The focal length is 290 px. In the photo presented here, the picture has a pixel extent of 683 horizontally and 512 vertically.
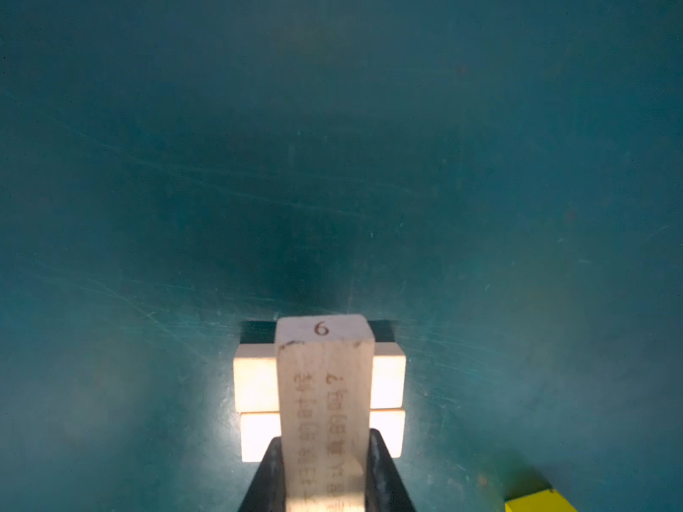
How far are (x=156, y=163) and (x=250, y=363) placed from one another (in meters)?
0.085

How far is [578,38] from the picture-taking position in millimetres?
133

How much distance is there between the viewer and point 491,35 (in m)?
0.128

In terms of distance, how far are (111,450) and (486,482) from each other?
0.200 meters

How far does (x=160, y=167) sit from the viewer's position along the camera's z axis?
0.373 feet

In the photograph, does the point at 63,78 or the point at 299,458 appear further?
the point at 63,78

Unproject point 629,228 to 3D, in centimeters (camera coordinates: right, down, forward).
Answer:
(13.5, -1.1, 14.9)

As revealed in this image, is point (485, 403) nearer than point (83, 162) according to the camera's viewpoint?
No

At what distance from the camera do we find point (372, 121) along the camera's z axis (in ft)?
0.409

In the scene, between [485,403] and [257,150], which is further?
[485,403]

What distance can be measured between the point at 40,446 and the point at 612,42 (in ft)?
0.998

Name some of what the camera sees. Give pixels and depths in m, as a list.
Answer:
- worktop (93, 222): 0.112 m
- tan plank (325, 376): 0.073 m

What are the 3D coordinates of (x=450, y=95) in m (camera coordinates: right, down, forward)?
(0.044, -0.061, 0.128)

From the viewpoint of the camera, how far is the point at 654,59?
0.139 m

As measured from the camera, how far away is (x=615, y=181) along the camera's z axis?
0.145 m

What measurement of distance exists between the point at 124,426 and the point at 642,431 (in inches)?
10.98

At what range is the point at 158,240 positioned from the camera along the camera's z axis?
0.117m

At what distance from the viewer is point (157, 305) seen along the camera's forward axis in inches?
4.71
